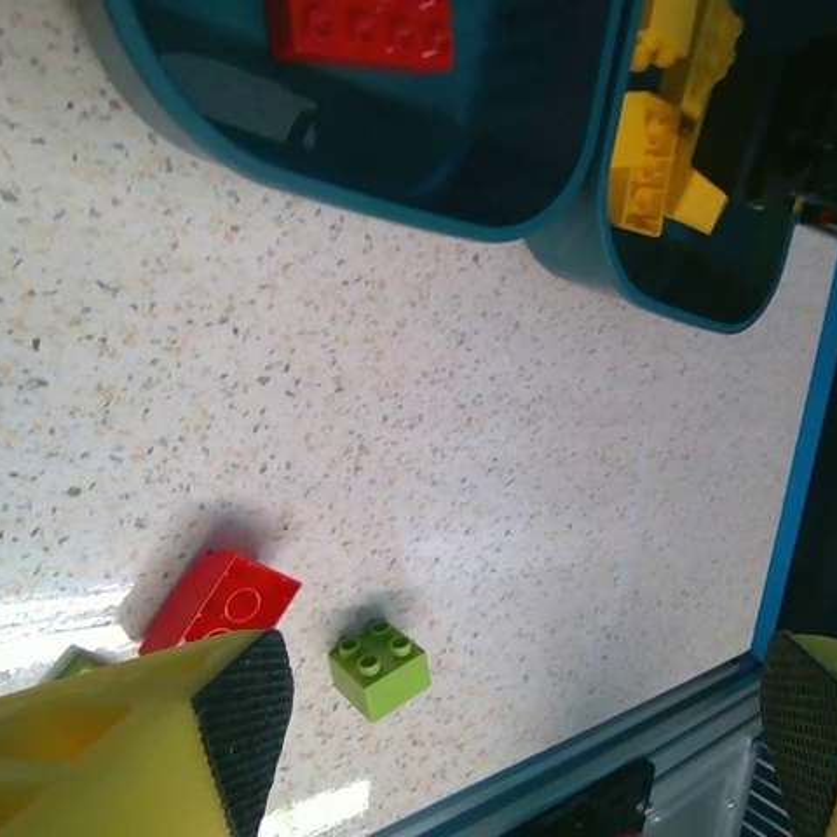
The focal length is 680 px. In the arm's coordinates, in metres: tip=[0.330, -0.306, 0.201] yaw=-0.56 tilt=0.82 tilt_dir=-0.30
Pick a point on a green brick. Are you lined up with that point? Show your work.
Green brick: at (379, 666)
Going straight down, the gripper lands at: (117, 412)
Offset right in the image ~ 0.074 m
Offset up in the image ~ -0.120 m
Image right, in the arm's axes = (cos(yaw), sin(yaw)) = (cos(-0.56), sin(-0.56)) = (0.847, -0.531)
Image up, in the arm's axes = (-sin(yaw), cos(yaw)) = (0.531, 0.847)
Move = offset right * image right + offset up * image up = 0.074 * (0.847, -0.531) + (-0.120) * (0.531, 0.847) = (-0.001, -0.141) m
Goal = tip + move = (0.330, -0.306) + (-0.001, -0.141) = (0.329, -0.447) m
Distance to move = sqrt((-0.001)**2 + (-0.141)**2) = 0.141 m
Lined up (within 0.02 m)? 0.141 >= 0.02, so no
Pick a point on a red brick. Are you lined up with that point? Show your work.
Red brick: at (220, 598)
Going straight down, the gripper lands at: (117, 412)
Offset right in the image ~ 0.017 m
Offset up in the image ~ -0.066 m
Image right, in the arm's axes = (cos(yaw), sin(yaw)) = (cos(-0.56), sin(-0.56)) = (0.847, -0.531)
Image up, in the arm's axes = (-sin(yaw), cos(yaw)) = (0.531, 0.847)
Move = offset right * image right + offset up * image up = 0.017 * (0.847, -0.531) + (-0.066) * (0.531, 0.847) = (-0.021, -0.065) m
Goal = tip + move = (0.330, -0.306) + (-0.021, -0.065) = (0.309, -0.371) m
Distance to move = sqrt((-0.021)**2 + (-0.065)**2) = 0.068 m
Lined up (within 0.02 m)? 0.068 >= 0.02, so no
